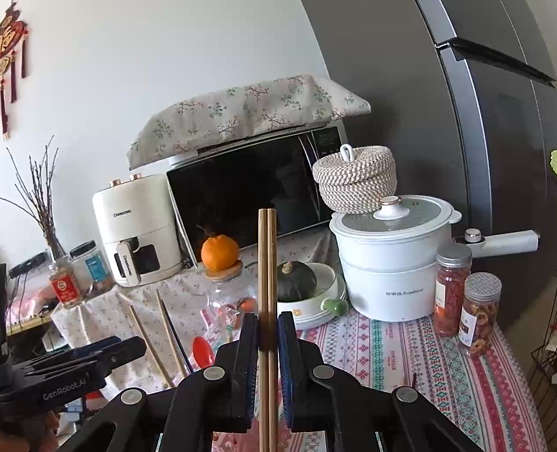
<question>distance camera pixel (194, 44)
(Unit: mm) Digits only.</question>
<answer>813</answer>
<question>Pixel (289, 175) nearer to the lens than pixel (469, 283)? Write 1 for yes and 0 for no.</question>
<answer>0</answer>
<question>Depth check: which is nearer the camera, pixel (376, 141) or pixel (177, 300)?</question>
<answer>pixel (177, 300)</answer>
<question>Camera distance of pixel (400, 74) in mm? Digits only.</question>
<answer>575</answer>
<question>What's the spatial distance between pixel (177, 300) and pixel (194, 44) in mm? Digits only.</question>
<answer>905</answer>
